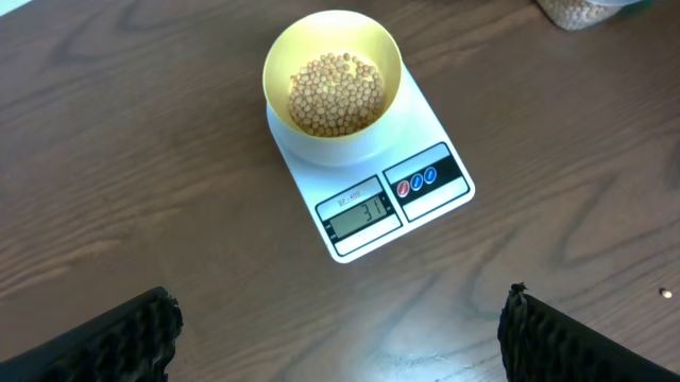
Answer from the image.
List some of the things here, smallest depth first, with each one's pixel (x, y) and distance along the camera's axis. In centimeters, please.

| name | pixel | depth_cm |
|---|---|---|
| yellow bowl | [337, 32] | 30.7 |
| white digital kitchen scale | [366, 205] | 32.8 |

